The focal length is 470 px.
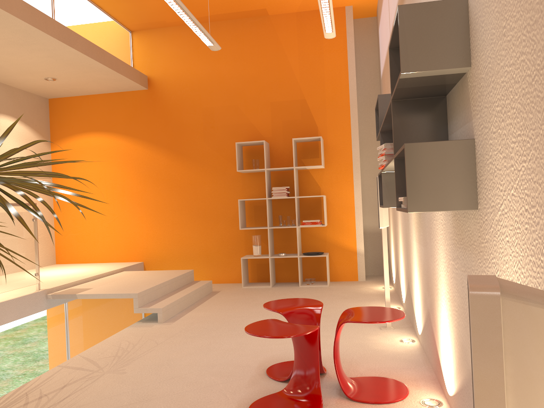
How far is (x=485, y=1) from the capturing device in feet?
5.03

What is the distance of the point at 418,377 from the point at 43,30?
4.62 metres

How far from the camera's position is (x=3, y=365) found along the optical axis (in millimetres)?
4312

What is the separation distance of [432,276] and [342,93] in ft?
13.9

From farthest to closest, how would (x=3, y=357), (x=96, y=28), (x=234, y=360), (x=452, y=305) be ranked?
(x=96, y=28) → (x=3, y=357) → (x=234, y=360) → (x=452, y=305)

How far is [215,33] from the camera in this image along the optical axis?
692 cm

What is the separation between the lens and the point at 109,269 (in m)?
6.36

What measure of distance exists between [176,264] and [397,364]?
4.49m

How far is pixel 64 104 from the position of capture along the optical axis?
7348mm

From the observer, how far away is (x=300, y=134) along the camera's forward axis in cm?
672

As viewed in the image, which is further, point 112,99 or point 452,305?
point 112,99

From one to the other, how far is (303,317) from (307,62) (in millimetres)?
4624

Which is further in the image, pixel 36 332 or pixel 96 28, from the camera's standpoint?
pixel 96 28

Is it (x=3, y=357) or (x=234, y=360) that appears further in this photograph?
(x=3, y=357)

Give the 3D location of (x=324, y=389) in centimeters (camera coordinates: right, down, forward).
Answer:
(31, 110, 280)

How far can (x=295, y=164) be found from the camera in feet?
20.9

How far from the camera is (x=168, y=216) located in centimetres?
706

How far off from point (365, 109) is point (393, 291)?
9.20 ft

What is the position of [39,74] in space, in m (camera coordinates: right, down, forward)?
(-3.01, -1.68, 6.10)

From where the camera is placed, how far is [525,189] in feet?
4.11

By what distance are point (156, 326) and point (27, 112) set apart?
4.26 m

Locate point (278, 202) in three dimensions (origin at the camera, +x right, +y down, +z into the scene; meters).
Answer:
(0.09, -0.02, 6.77)

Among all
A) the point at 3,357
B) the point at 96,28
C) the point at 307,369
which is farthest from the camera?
the point at 96,28
